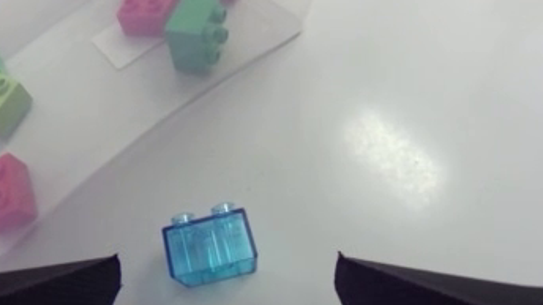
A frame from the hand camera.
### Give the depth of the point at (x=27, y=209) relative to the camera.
approximately 14 centimeters

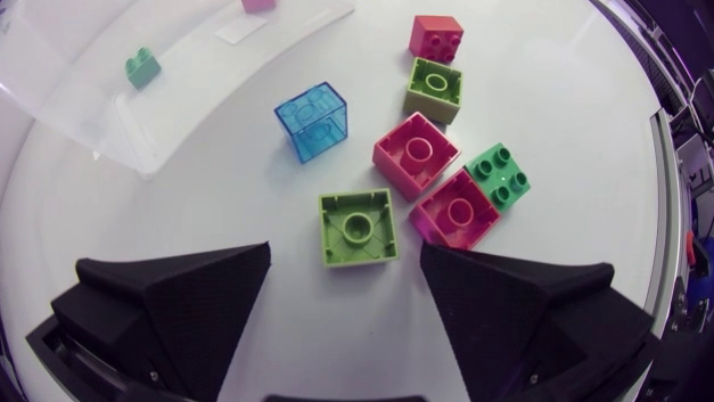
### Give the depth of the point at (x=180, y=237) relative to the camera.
approximately 13 centimeters

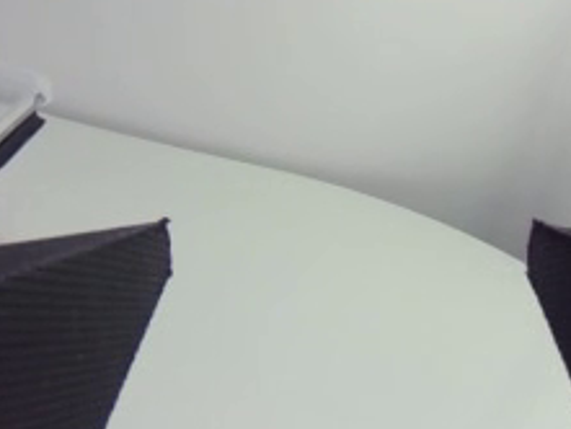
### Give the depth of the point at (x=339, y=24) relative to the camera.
approximately 80 centimeters

